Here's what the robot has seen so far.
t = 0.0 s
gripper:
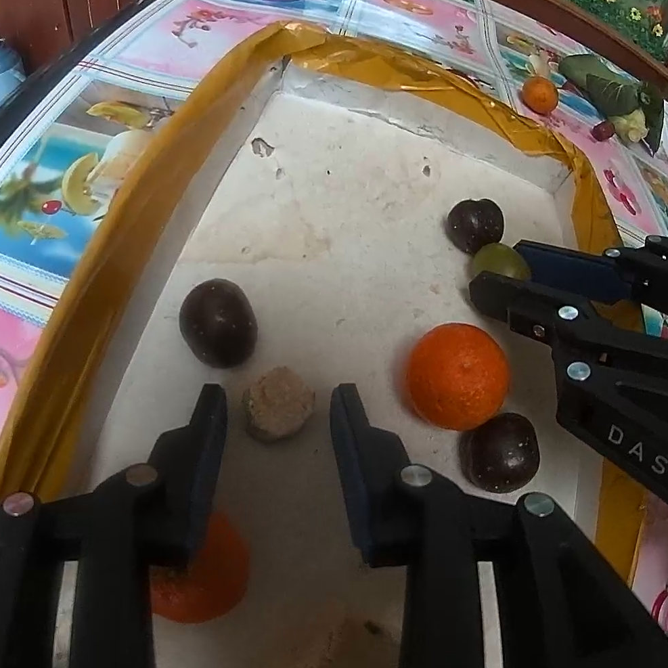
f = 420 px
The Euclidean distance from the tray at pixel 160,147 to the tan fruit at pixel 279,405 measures 86mm.
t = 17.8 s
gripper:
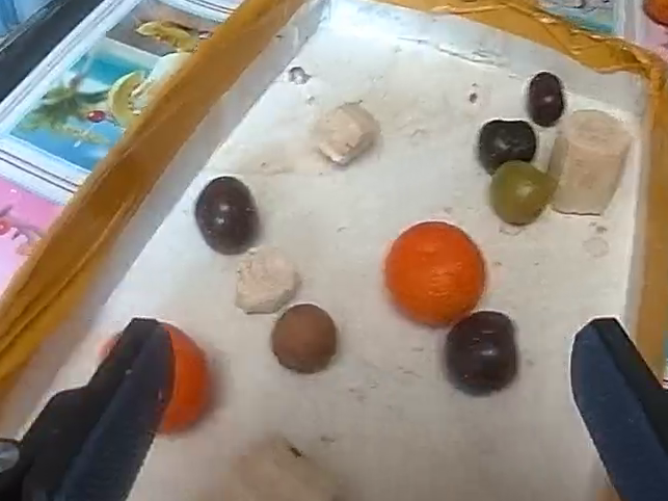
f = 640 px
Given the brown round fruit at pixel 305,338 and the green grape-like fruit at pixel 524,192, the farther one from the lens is the green grape-like fruit.
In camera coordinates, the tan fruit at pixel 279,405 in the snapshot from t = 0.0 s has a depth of 119mm.
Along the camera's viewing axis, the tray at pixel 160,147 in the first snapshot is 120mm out.
